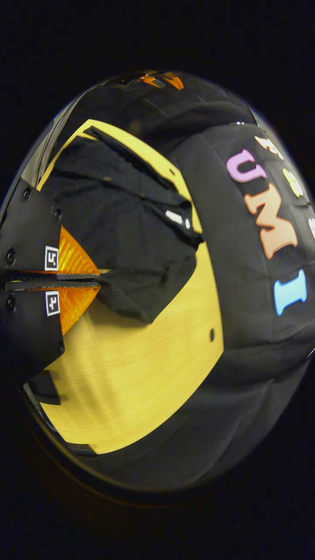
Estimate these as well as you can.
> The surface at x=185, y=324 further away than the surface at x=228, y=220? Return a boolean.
false
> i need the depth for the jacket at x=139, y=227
~12.7 in
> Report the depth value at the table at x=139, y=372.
~9.0 in
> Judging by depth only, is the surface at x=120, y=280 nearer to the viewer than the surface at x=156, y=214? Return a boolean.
true
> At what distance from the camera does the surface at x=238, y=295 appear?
~22.2 in
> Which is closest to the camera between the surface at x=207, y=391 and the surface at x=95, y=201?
the surface at x=95, y=201
